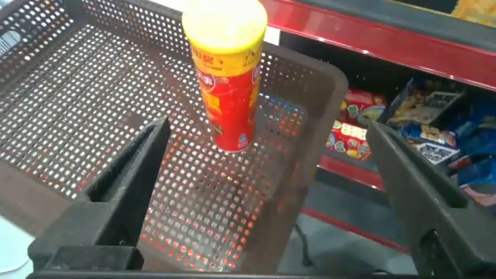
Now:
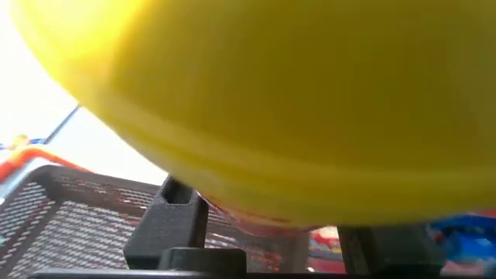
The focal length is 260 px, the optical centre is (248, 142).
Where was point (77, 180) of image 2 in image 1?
out of view
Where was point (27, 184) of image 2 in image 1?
out of view
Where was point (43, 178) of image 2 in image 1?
out of view
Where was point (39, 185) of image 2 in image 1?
out of view
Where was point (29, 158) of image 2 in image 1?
out of view
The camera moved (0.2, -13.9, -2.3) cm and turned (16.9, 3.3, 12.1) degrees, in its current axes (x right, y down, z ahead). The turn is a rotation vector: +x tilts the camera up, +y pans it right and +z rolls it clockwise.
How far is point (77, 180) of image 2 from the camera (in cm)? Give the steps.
Match in image 1: out of view, so can't triangulate
Depth by eye: about 47.8 cm
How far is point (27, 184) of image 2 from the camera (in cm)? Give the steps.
Match in image 1: out of view, so can't triangulate
Depth by eye: about 48.2 cm
